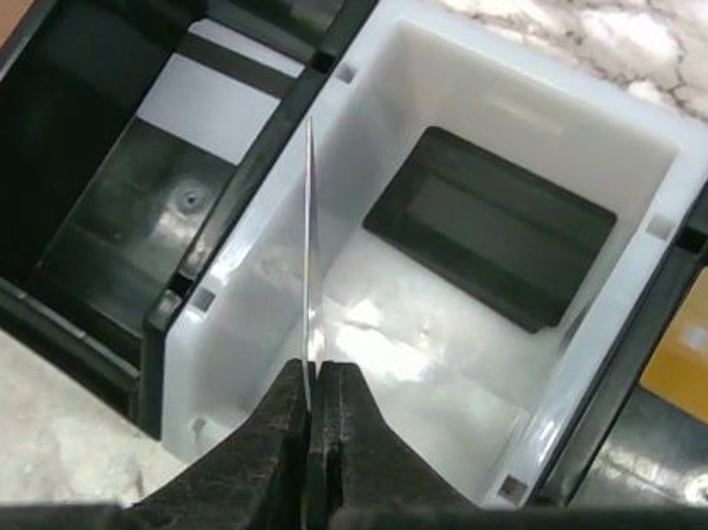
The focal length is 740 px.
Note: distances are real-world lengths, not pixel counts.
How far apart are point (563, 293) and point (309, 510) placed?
218 millimetres

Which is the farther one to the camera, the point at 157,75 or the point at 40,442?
the point at 157,75

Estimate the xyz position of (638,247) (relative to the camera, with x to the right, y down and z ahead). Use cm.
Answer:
(8.4, -0.5, 21.8)

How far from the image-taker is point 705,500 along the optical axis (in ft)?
0.868

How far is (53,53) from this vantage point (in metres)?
0.290

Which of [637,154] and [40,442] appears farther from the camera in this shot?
[40,442]

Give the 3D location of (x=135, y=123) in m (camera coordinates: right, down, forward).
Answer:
(-0.102, -0.066, 0.346)

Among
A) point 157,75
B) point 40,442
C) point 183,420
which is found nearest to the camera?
point 183,420

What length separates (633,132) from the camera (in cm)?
23.2

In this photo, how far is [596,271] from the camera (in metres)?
0.289

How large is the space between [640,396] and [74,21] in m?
0.263

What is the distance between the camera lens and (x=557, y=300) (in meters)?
0.291

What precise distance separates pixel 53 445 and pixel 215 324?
129 millimetres

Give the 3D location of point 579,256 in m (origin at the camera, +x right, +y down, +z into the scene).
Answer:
(0.089, -0.003, 0.293)

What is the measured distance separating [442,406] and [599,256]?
86 millimetres

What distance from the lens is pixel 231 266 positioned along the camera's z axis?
0.240 m

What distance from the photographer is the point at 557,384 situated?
21.4 centimetres

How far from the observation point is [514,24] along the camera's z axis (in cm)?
33.0

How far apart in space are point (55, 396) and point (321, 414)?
0.249 m

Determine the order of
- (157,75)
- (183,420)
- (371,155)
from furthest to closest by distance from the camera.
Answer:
1. (157,75)
2. (371,155)
3. (183,420)

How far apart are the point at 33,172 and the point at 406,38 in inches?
6.57

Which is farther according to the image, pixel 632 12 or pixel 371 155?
pixel 632 12

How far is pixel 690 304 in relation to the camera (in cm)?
28.1
